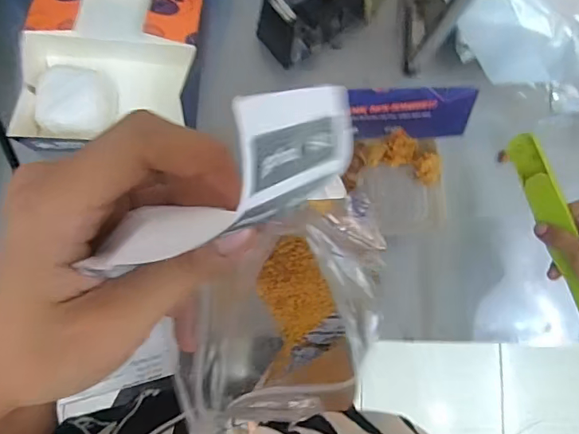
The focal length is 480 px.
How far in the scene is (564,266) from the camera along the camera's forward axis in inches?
16.99

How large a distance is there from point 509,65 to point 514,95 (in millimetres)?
54

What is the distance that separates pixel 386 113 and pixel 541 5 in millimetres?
209

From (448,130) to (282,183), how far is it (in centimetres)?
35.0

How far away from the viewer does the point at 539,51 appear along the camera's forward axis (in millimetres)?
477

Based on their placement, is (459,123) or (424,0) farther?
(424,0)

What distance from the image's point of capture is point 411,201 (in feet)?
1.67

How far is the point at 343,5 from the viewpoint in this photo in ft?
1.71

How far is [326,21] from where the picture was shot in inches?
20.69

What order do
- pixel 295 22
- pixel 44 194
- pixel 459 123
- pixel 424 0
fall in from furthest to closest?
pixel 424 0 > pixel 295 22 > pixel 459 123 > pixel 44 194

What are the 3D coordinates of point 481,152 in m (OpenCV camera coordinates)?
(0.231, -0.078, 0.571)

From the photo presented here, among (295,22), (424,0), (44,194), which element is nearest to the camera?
(44,194)

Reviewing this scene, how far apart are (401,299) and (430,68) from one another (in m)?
0.27

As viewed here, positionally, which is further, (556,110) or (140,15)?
(556,110)

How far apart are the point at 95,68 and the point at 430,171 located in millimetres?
385

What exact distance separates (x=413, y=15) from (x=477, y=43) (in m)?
0.09

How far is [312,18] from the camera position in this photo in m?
0.51

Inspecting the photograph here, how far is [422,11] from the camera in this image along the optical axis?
53.9 cm

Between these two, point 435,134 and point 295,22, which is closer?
point 435,134

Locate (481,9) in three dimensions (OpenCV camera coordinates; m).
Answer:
(0.189, -0.205, 0.463)

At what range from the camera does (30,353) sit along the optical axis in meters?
0.15

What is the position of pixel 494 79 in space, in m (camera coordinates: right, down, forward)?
(0.226, -0.152, 0.518)

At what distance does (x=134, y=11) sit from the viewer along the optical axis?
0.49m
